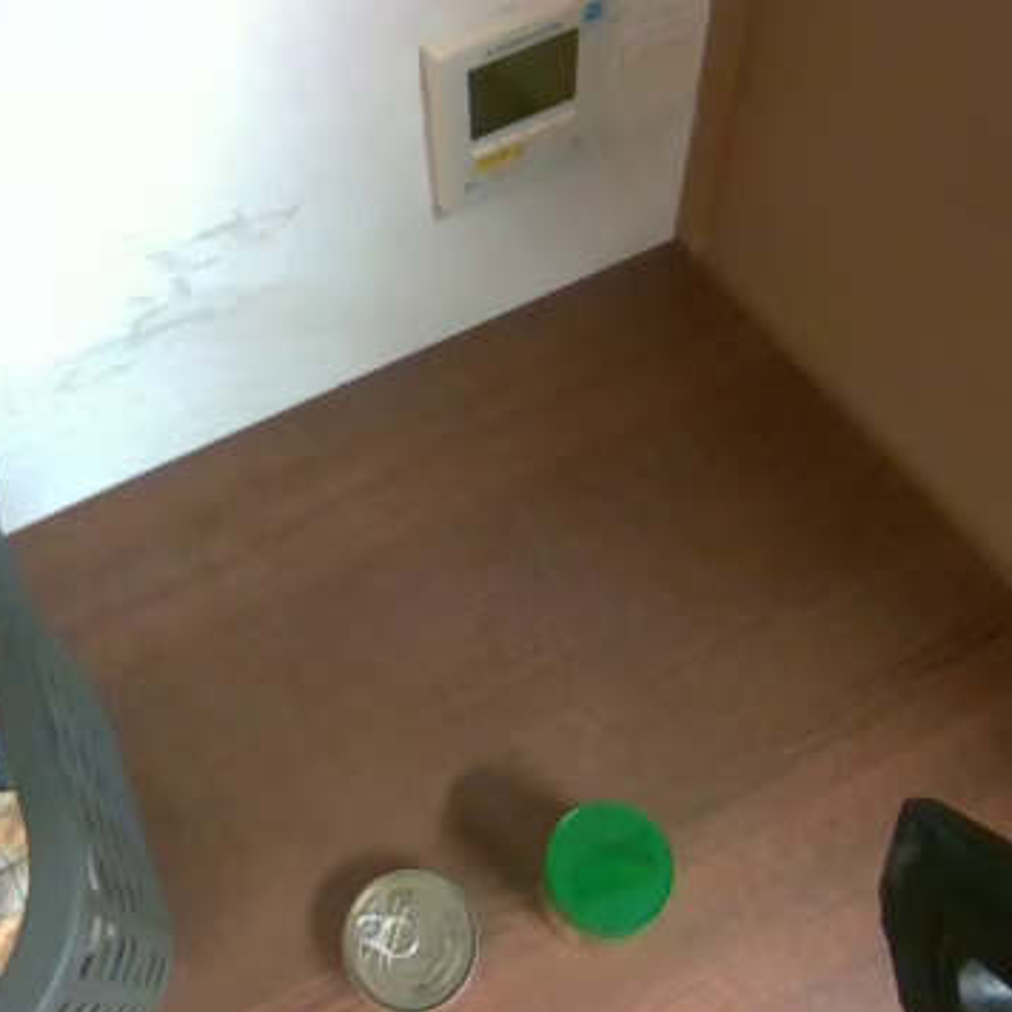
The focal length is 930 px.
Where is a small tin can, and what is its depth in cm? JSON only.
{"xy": [409, 927], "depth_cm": 51.8}
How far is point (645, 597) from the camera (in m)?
0.642
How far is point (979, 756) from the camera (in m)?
0.568
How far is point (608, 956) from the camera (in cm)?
53.0
